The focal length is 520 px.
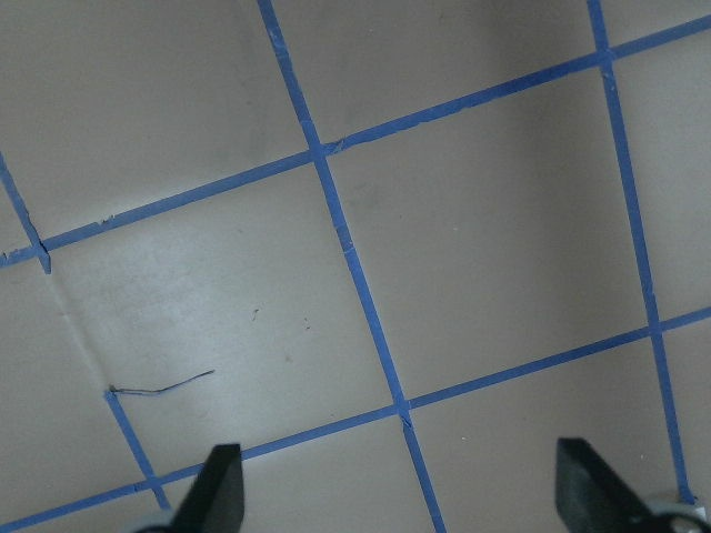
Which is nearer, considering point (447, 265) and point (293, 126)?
point (293, 126)

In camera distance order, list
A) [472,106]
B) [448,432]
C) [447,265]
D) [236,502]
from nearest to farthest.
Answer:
[236,502]
[472,106]
[447,265]
[448,432]

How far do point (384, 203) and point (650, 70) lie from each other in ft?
0.771

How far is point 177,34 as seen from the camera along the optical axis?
0.393 meters

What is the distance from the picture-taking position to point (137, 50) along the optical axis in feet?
1.295

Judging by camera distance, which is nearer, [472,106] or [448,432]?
[472,106]

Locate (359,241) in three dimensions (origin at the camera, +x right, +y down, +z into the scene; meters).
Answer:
(0.001, -0.021, 0.437)

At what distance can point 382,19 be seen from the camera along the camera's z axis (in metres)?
0.394

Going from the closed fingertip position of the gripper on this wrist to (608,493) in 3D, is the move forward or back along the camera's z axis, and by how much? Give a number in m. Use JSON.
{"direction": "back", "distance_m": 0.045}

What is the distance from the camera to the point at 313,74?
403 mm

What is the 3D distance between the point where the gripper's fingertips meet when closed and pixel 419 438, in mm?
345

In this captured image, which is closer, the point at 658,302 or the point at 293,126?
the point at 293,126

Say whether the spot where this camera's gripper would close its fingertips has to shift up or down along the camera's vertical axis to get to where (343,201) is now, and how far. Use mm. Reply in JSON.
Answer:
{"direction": "up", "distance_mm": 112}

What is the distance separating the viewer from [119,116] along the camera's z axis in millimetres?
406

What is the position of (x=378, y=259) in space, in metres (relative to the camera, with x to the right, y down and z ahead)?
(0.017, -0.006, 0.441)

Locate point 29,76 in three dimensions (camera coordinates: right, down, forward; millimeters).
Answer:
(-254, -148, 397)

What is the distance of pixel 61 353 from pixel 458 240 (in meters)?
0.361

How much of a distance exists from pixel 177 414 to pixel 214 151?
0.790 ft

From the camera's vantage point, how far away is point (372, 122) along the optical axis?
413mm

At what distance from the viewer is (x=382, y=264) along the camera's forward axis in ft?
1.452

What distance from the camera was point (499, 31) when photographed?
0.398 m

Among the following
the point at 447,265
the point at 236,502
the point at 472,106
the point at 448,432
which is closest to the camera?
the point at 236,502

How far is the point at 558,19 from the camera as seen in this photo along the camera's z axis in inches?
15.64

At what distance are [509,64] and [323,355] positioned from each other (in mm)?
287

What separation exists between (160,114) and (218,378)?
23.0cm

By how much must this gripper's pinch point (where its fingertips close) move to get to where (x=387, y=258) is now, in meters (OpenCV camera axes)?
(0.013, -0.065, 0.281)

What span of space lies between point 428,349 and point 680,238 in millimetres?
237
